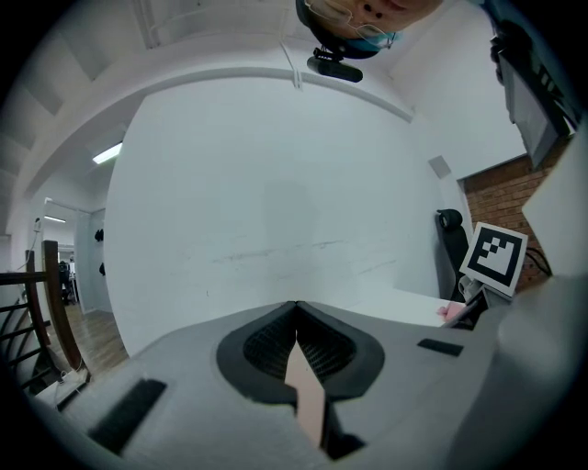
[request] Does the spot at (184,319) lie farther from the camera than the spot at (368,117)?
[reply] No.
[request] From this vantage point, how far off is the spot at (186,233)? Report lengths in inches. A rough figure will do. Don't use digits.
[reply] Sixteen inches.
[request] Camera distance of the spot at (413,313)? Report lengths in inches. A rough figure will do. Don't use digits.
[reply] Fourteen inches.
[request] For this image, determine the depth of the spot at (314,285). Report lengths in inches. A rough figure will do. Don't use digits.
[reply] Twenty inches.
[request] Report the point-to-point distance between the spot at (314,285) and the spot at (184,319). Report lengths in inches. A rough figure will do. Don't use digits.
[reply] Twenty inches.
